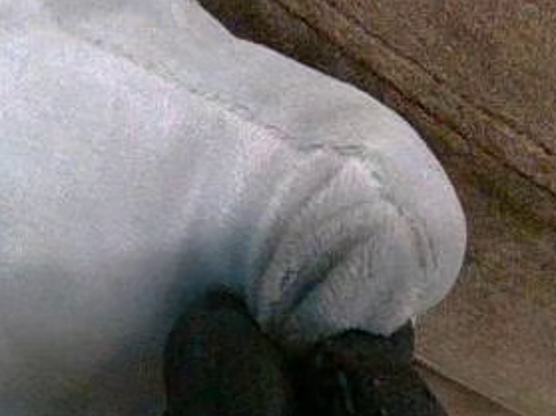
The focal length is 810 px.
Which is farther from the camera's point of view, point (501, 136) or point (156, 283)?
point (501, 136)

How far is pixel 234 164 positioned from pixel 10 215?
28 millimetres

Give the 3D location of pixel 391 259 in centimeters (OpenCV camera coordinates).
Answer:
(1.2, 0.6, 8.8)

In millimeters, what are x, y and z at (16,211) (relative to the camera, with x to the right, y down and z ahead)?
(-31, 0, 95)

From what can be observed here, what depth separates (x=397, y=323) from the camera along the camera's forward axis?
0.295 ft

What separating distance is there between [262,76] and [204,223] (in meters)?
0.03

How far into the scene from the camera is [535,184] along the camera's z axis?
168 mm

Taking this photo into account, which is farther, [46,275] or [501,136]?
[501,136]

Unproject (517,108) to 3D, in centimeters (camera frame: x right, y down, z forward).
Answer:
(4.6, -1.9, 16.1)

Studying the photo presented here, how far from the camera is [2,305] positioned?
0.318 feet

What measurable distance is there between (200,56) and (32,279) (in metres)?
0.04

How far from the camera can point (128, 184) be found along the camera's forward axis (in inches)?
3.73

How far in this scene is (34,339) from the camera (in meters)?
0.10

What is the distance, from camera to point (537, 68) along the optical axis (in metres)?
0.16

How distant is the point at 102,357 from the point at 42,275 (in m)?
0.01

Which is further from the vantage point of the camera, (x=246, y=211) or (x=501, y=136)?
(x=501, y=136)

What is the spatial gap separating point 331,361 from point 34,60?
0.180 feet

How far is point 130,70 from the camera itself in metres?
0.10

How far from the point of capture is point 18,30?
0.11 meters

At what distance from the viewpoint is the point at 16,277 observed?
96 millimetres

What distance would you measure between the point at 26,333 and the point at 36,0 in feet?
0.15
